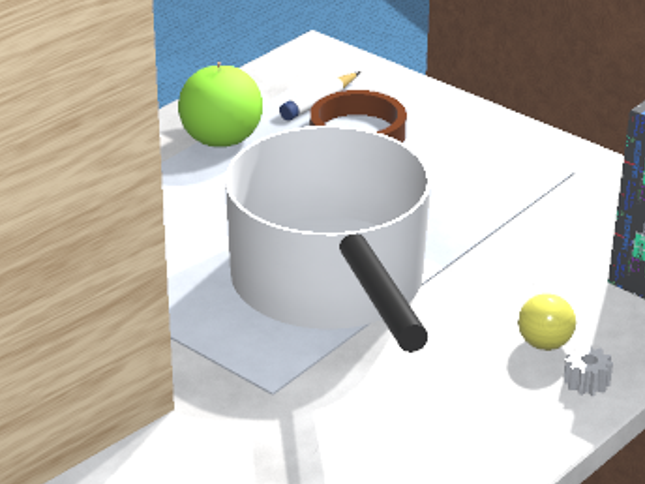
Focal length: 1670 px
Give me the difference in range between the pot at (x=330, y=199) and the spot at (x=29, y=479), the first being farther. About 0.29 meters further away.
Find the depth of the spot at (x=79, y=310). It's about 1.17 meters away.
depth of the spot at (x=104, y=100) Roughly 1.11 meters from the viewpoint.
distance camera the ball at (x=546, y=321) Somewhere near 1.34 meters.
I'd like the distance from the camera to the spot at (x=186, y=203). Somewhere near 1.54 meters.
